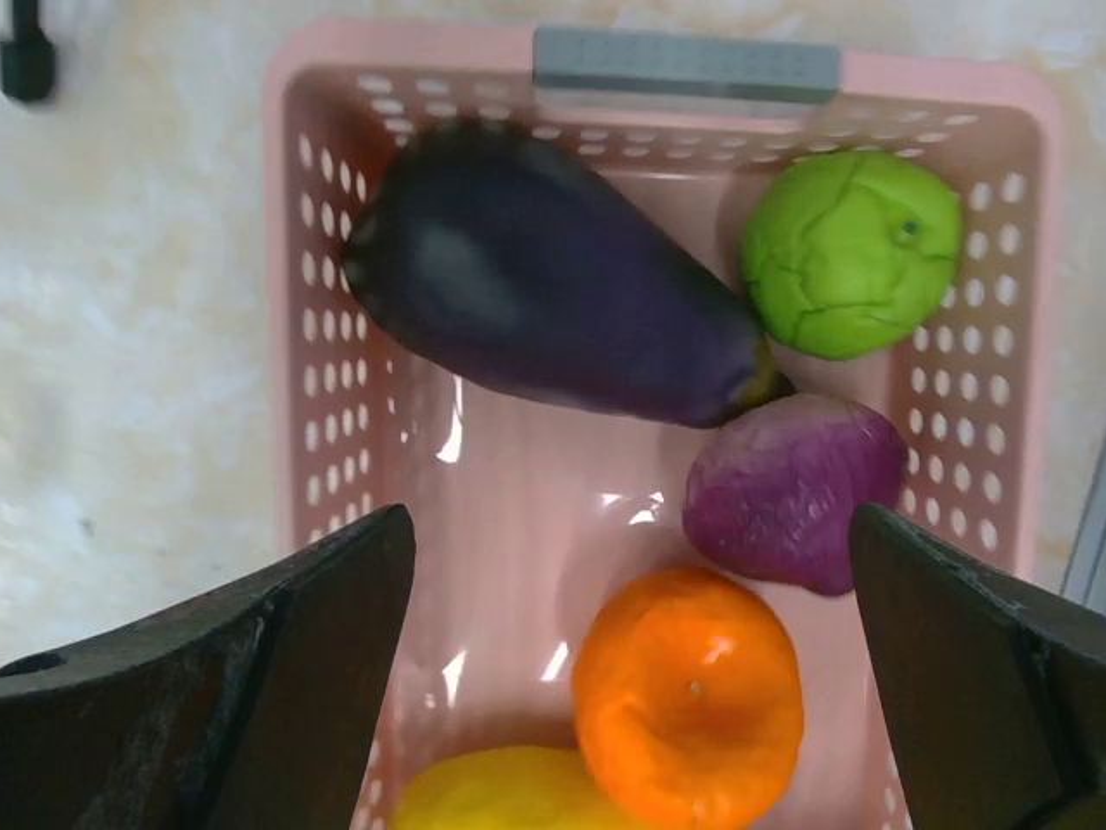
**If a pointer landed on the orange at pixel (688, 687) when it was meant for the dark eggplant, which direction would correct it, right or left?**
left

**Going left to right through the image, is the orange at pixel (688, 687) the first of the orange at pixel (688, 687) and the dark eggplant you would count?**
no

**Reading the picture as a north-up map, is the orange at pixel (688, 687) further south than the dark eggplant?**
yes

